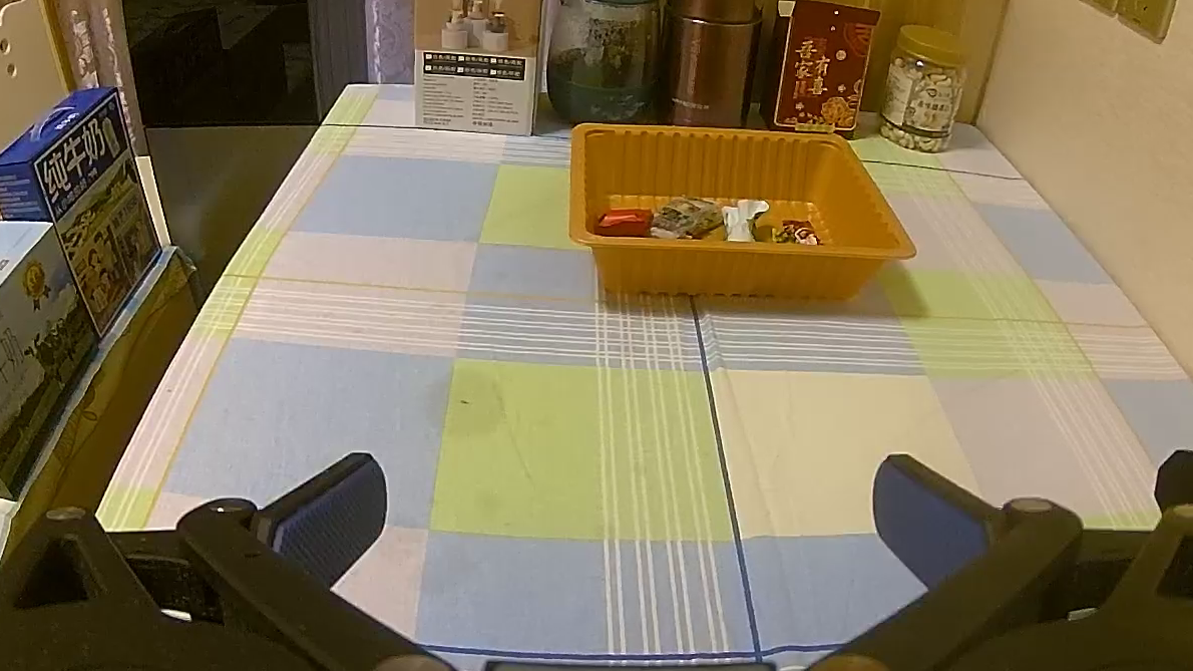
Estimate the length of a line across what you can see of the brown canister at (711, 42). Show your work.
Physical span: about 10.4 cm
Opposite edges: (665, 36), (756, 48)
Apparent span = sqrt((756 - 665)^2 + (48 - 36)^2) = 92 px
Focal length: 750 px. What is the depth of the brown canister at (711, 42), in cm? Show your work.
Distance = focal length * physical span / apparent span = 750 * 10.4 / 92 = 84.8 cm
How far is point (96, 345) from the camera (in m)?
0.821
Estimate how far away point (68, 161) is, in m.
0.752
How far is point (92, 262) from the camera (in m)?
0.814
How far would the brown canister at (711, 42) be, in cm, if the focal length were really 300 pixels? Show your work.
Distance = focal length * physical span / apparent span = 300 * 10.4 / 92 = 33.9 cm
